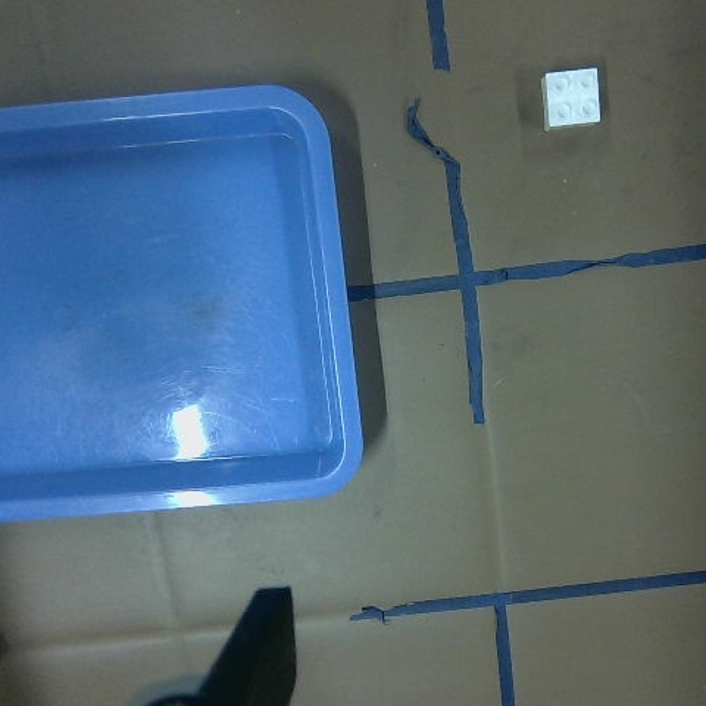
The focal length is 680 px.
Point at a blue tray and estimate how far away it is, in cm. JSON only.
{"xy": [339, 296], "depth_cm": 43.3}
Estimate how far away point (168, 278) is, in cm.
46.2
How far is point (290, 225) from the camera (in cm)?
45.4
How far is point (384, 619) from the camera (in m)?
0.515
